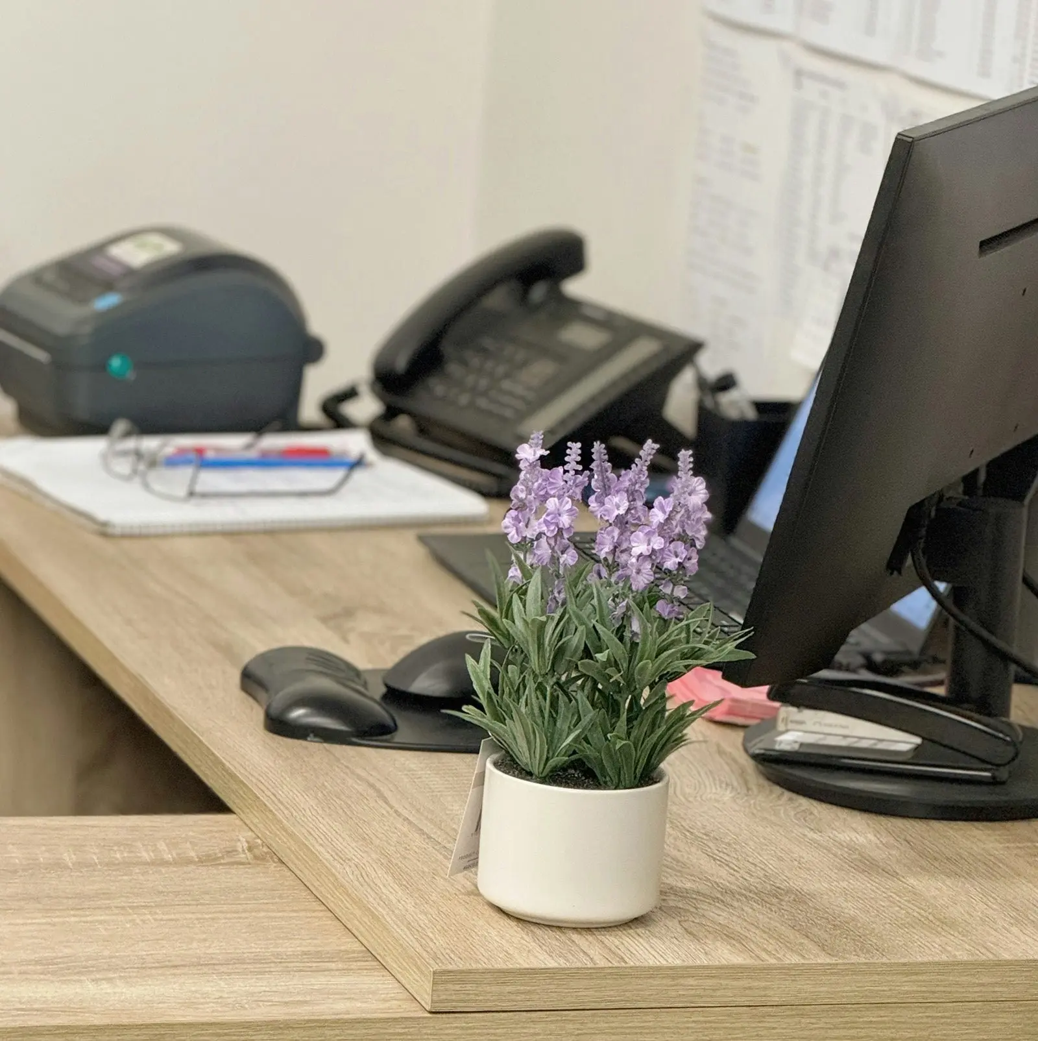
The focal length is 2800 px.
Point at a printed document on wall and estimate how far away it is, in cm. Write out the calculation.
Location: (734, 196)
Edges: (728, 365), (741, 31)
Size in the image = sqrt((741 - 728)^2 + (365 - 31)^2) = 334 px
Physical size: about 25.0 cm
Depth = focal length * physical size / size in the image = 2800 * 25.0 / 334 = 209.6 cm
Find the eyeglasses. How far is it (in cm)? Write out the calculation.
Location: (213, 476)
Edges: (101, 457), (348, 480)
Size in the image = sqrt((348 - 101)^2 + (480 - 457)^2) = 248 px
Physical size: about 17.0 cm
Depth = focal length * physical size / size in the image = 2800 * 17.0 / 248 = 191.9 cm
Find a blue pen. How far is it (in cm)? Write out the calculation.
Location: (262, 462)
Edges: (162, 460), (362, 465)
Size in the image = sqrt((362 - 162)^2 + (465 - 460)^2) = 200 px
Physical size: about 13.8 cm
Depth = focal length * physical size / size in the image = 2800 * 13.8 / 200 = 193.2 cm
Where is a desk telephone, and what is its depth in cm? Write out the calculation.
Location: (519, 367)
Edges: (325, 410), (700, 344)
Size in the image = sqrt((700 - 325)^2 + (410 - 344)^2) = 381 px
Physical size: about 27.2 cm
Depth = focal length * physical size / size in the image = 2800 * 27.2 / 381 = 199.9 cm
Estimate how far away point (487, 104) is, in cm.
242.8
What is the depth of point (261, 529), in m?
1.825
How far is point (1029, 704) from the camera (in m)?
1.575
